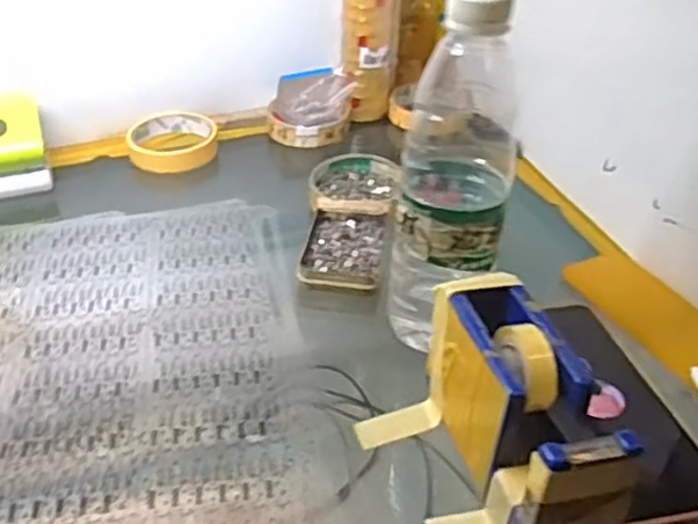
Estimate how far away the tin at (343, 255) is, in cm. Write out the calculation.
Opposite edges: (302, 252), (383, 252)
True span ≈ 6.3 cm
Span in pixels = 383 − 302 = 81 px
Focal length ≈ 750 px
Depth = focal length × true span / span in pixels = 750 × 6.3 / 81 = 58.3 cm
